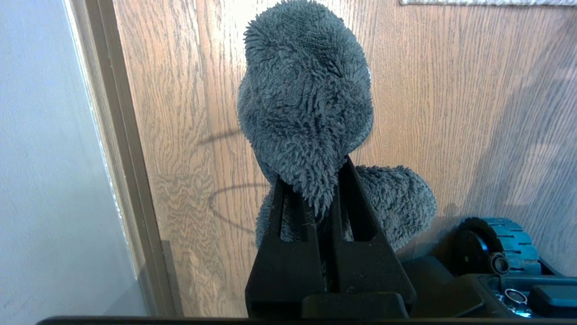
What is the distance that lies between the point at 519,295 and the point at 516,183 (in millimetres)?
237

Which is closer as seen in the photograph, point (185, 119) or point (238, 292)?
point (185, 119)

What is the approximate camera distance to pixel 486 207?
537 millimetres

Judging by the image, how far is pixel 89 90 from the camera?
15.07 inches

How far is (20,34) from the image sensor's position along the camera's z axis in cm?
29.1

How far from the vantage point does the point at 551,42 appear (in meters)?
0.423

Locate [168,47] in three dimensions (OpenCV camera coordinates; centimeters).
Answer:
(-17.2, -17.7, 43.1)

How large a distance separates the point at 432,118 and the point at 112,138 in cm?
48.8

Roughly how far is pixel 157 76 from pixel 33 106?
0.172 meters

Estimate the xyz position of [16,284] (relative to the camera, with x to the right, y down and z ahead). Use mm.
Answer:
(-274, 117, 302)

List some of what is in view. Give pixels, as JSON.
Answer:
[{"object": "cloth", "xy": [306, 104]}]

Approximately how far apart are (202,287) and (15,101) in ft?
1.532

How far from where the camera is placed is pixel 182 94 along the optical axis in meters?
0.461

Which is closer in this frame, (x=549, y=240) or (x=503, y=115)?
(x=503, y=115)

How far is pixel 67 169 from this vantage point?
0.360 m

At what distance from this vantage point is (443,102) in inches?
18.16

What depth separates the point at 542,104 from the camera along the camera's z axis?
0.459 metres

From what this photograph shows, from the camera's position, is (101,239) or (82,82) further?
(101,239)
